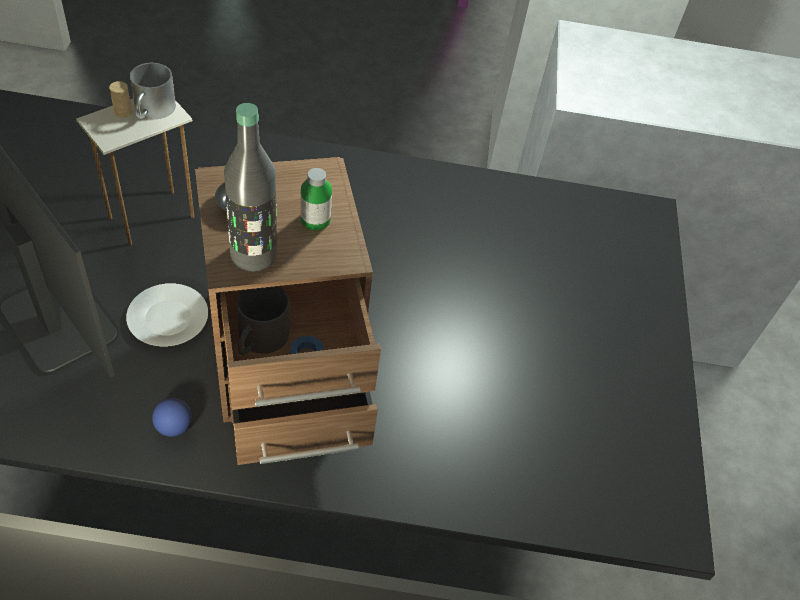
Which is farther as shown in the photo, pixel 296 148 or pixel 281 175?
pixel 296 148

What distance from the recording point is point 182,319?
1.85m

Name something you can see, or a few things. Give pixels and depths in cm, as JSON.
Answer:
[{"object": "bottle", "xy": [315, 200], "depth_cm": 143.3}, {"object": "mug", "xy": [152, 97], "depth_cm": 175.5}]

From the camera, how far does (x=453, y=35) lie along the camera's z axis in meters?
3.93

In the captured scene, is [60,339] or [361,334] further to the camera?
[60,339]

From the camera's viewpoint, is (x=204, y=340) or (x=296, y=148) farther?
(x=296, y=148)

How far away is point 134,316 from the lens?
182.8cm

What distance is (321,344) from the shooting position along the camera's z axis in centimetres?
147.9

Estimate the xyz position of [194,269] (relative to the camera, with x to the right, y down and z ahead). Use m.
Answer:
(-0.456, -0.068, 1.938)

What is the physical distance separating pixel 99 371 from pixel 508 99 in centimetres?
181.7

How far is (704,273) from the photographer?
101.55 inches

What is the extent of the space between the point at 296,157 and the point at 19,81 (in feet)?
6.01

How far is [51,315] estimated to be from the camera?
1746 millimetres

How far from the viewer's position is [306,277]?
1.42 metres

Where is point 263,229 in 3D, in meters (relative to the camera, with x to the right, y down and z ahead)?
(-0.211, -0.109, 1.350)

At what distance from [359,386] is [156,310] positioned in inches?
26.16

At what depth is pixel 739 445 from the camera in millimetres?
2720

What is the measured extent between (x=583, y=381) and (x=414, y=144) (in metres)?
1.81
